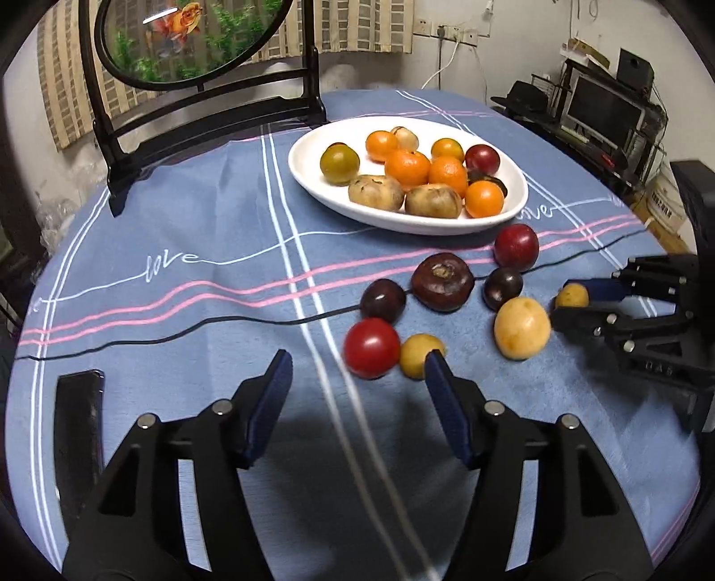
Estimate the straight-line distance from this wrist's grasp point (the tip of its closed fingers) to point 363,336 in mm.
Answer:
13

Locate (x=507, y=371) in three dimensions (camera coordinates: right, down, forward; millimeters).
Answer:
(97, 56, 151)

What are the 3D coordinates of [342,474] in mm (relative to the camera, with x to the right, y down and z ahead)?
(-8, 97, 115)

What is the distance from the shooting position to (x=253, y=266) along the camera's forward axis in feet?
0.67

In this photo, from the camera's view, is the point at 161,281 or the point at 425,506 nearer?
the point at 425,506

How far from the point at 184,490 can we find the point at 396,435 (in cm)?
12.7

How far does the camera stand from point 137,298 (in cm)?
17.9

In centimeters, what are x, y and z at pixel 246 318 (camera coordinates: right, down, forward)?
(-7.1, 2.2, 16.5)

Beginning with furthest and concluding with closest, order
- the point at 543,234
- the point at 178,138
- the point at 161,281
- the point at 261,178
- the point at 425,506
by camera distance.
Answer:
the point at 178,138
the point at 261,178
the point at 543,234
the point at 161,281
the point at 425,506

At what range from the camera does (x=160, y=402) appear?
0.13 meters

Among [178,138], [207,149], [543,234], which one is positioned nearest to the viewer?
[543,234]

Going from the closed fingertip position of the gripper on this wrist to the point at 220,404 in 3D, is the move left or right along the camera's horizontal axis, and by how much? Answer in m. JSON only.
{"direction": "left", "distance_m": 0.043}

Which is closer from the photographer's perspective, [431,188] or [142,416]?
[142,416]

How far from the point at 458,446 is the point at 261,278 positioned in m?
0.17

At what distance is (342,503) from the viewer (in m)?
0.10

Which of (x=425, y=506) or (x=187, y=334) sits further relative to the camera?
(x=187, y=334)

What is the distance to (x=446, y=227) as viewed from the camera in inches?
7.32

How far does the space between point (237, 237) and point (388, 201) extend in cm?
13.3

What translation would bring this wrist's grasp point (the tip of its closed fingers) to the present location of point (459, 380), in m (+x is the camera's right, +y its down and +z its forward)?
(0.037, 0.000, -0.041)

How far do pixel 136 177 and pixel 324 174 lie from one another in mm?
359

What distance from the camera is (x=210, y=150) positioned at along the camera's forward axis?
352 mm

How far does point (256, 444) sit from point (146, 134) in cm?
120.0

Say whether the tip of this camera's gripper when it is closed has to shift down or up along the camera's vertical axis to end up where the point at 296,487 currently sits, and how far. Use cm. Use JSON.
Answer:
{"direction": "down", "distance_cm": 6.9}

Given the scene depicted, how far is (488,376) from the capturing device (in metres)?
0.15

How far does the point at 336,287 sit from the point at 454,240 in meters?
0.11

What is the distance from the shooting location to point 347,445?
125 mm

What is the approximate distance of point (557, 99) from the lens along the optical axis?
932 millimetres
